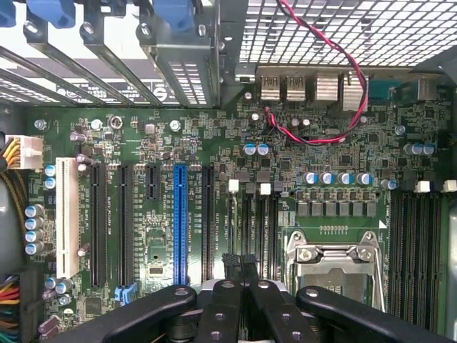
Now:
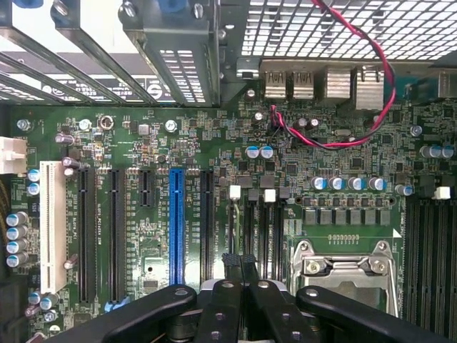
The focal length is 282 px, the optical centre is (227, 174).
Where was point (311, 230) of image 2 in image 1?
[304, 221]
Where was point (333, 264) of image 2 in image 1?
[323, 252]
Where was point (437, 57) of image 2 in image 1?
[415, 64]
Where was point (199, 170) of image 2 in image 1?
[201, 166]
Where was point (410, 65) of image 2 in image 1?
[391, 70]
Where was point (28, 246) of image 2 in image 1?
[44, 235]
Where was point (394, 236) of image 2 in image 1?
[380, 227]
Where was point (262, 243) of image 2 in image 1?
[258, 233]
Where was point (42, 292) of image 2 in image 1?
[58, 277]
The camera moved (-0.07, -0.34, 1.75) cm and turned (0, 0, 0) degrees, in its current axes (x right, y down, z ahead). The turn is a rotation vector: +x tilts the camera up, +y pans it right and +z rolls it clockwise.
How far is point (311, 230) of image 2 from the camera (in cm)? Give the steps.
Same point in image 1: (304, 221)
Lens distortion: small
Without the rotation = (304, 221) rotated by (0, 0, 0) degrees = (304, 221)
Shift in y = 221 − 230 = -9 px, too small to triangulate
Depth by eye ≈ 19.5 cm
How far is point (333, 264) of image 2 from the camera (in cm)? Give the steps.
Same point in image 1: (323, 252)
Lens distortion: small
Without the rotation = (323, 252) rotated by (0, 0, 0) degrees = (323, 252)
Shift in y = 252 − 264 = -12 px
Pixels from centre = 252 − 174 = 78 px
Depth = (focal length × move down − pixels from centre × move ahead) / shift = (282 × (-0.34) − 78 × 1.75) / (-12) = (-95.88 − 136.5) / (-12) = -232.38 / (-12) = 19.4 cm
